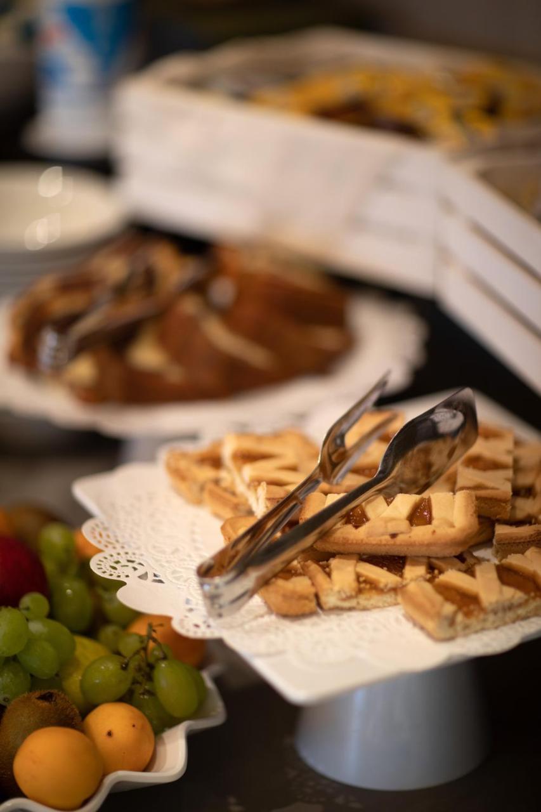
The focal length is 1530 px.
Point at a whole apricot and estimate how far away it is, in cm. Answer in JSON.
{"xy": [170, 638], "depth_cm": 73.7}
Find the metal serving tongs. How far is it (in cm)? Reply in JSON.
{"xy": [390, 479], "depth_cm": 70.7}
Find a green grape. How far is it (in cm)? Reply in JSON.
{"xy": [175, 687], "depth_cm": 69.9}
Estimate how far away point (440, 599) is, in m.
0.65
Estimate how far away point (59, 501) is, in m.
0.93
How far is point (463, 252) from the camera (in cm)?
89.9
